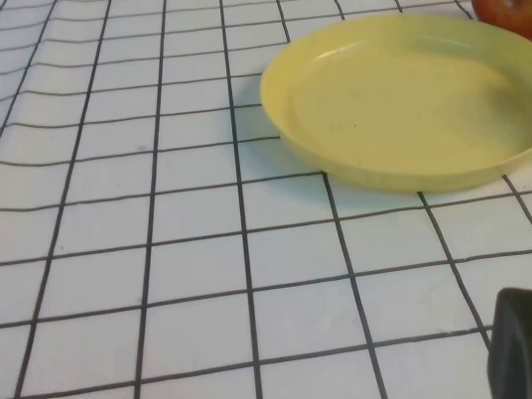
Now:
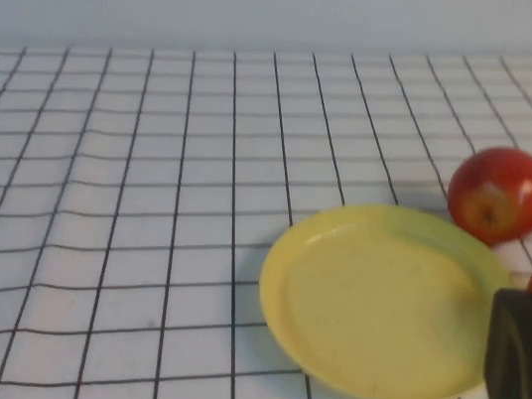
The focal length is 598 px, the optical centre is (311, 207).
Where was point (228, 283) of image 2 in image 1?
[226, 108]
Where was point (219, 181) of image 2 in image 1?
[207, 25]
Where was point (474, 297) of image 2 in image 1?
[510, 88]
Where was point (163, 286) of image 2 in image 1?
[153, 116]
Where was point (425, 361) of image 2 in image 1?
[460, 148]
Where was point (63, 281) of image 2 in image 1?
[39, 121]
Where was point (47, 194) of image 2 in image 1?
[19, 54]
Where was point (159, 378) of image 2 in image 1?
[155, 193]
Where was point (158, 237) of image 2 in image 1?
[144, 78]
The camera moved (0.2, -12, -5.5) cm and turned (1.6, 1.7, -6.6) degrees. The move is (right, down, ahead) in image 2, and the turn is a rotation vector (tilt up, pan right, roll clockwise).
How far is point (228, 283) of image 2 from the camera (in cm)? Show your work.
Same point in image 1: (226, 108)
Lens distortion: small
With the camera's turn undone = (226, 108) rotated by (-1.6, -1.7, 6.6) degrees = (219, 115)
Parallax in y = 115 - 283 = -168 px
Pixels from centre = 115 - 207 = -92 px
Depth = (focal length * move down - pixels from centre * move ahead) / parallax = (598 * (-12) - (-92) * (-5.5)) / (-168) = (-7176 - 506) / (-168) = -7682 / (-168) = 45.7 cm
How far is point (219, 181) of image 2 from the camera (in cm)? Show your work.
Same point in image 1: (207, 25)
Lens distortion: small
With the camera's turn undone = (207, 25) rotated by (-1.6, -1.7, 6.6) degrees = (210, 31)
Parallax in y = 31 - 181 = -150 px
Pixels from centre = 31 - 207 = -176 px
Depth = (focal length * move down - pixels from centre * move ahead) / parallax = (598 * (-12) - (-176) * (-5.5)) / (-150) = (-7176 - 968) / (-150) = -8144 / (-150) = 54.3 cm
